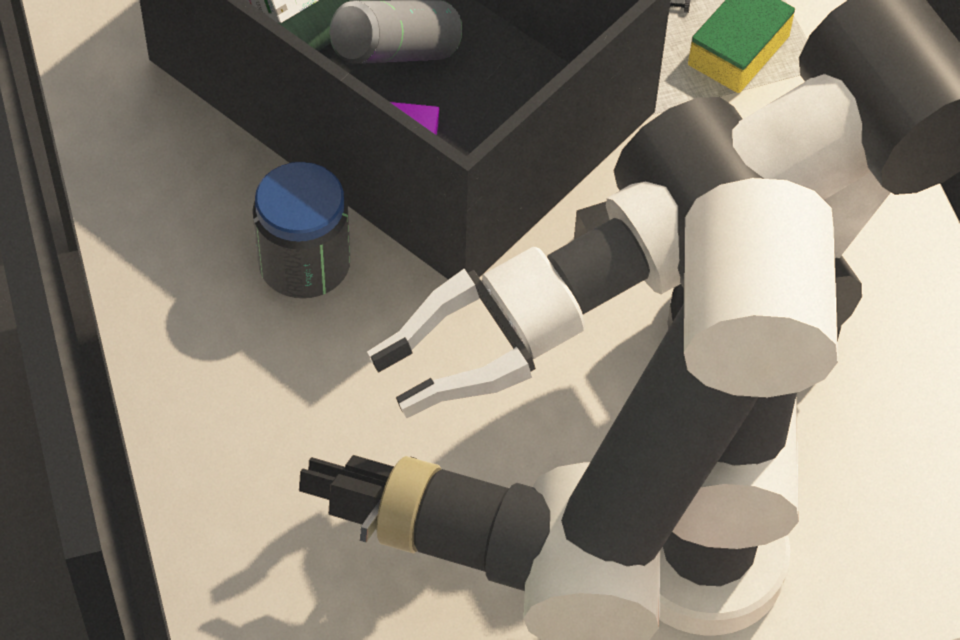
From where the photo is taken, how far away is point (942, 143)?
64.17 inches

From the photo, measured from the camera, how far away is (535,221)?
1915 mm

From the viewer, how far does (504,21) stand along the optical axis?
204.1 centimetres

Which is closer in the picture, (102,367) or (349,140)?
(349,140)

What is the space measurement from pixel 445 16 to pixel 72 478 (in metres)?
0.849

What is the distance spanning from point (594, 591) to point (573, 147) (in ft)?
1.575

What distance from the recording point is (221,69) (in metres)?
1.921

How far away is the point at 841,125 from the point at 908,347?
11.82 inches

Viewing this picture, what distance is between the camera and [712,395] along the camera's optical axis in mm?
1437

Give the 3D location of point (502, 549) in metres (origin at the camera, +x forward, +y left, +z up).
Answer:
(1.588, -0.016, -0.164)

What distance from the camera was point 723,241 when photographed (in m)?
1.392

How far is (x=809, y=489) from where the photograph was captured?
5.852 ft

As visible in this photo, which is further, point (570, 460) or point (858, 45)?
point (570, 460)

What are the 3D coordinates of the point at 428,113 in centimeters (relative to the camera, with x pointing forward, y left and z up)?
(195.9, 4.5, 18.2)

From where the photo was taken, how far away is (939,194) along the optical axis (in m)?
1.948

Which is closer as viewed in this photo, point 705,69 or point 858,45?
point 858,45

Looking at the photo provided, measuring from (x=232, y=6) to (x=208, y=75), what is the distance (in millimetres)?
130

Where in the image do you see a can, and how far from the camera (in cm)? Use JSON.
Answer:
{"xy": [395, 31], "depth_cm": 190.0}
